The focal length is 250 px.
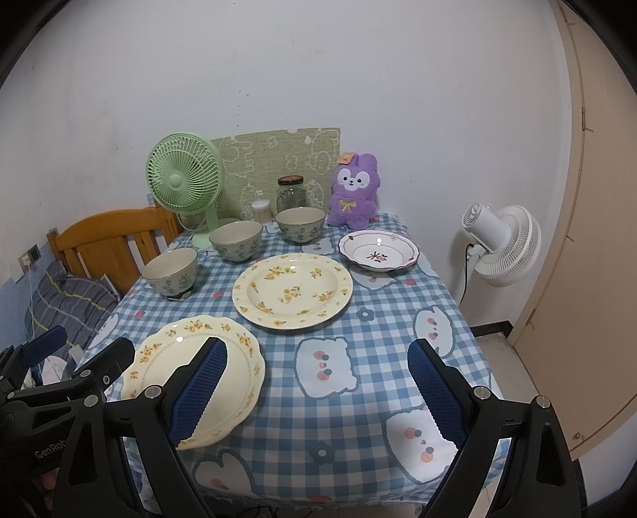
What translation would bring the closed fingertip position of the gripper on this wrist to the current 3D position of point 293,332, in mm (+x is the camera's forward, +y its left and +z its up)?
(240, 37, -54)

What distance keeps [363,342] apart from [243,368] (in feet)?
0.569

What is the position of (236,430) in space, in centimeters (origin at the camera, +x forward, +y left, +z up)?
(23.4, 9.4, -18.4)

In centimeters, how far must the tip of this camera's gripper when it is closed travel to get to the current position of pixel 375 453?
18.6

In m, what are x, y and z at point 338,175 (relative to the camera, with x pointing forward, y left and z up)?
(0.648, -0.061, 0.273)

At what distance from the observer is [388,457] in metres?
0.201

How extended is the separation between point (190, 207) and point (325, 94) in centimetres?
48.8

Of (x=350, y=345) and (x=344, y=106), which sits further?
(x=344, y=106)

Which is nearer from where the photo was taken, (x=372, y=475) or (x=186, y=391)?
(x=186, y=391)

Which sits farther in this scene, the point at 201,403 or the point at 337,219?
the point at 337,219

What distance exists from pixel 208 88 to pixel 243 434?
833 millimetres

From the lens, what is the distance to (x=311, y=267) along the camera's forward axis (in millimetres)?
479

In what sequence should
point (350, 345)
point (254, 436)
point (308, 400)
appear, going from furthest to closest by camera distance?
point (350, 345)
point (308, 400)
point (254, 436)

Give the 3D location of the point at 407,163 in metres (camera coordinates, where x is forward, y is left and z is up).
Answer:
(0.681, -0.284, 0.345)

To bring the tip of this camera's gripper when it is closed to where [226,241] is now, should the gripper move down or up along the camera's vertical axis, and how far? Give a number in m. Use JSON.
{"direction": "up", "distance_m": 0.114}

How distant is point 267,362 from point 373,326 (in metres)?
0.170

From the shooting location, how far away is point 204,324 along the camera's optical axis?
1.138 ft

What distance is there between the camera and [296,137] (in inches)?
25.14

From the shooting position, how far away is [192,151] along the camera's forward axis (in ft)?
1.472

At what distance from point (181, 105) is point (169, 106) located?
49 mm

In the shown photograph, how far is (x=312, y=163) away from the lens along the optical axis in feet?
2.245

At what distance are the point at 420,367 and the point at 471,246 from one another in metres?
0.746

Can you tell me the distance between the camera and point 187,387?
7.4 centimetres

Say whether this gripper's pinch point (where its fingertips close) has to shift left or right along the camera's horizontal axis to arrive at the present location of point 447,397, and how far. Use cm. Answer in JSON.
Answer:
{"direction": "right", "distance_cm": 4.6}

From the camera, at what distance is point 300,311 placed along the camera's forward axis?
396 millimetres

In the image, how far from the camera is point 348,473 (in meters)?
0.190

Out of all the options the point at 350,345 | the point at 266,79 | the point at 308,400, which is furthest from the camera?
the point at 266,79
